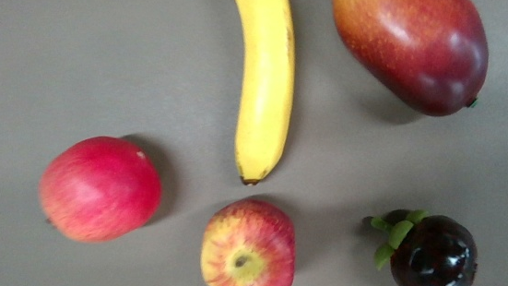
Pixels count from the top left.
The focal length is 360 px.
Does a band rising from the image's bottom edge touch the apple at (248, 244) before it touches the plain red fruit at (100, 188)? Answer: yes
If I pad the canvas so the plain red fruit at (100, 188) ends up centred, which side needs no padding, right or left? Answer: right
If the arm slides the apple at (248, 244) to the right in the image, does that move it toward or away from the plain red fruit at (100, 188)? Answer: away from
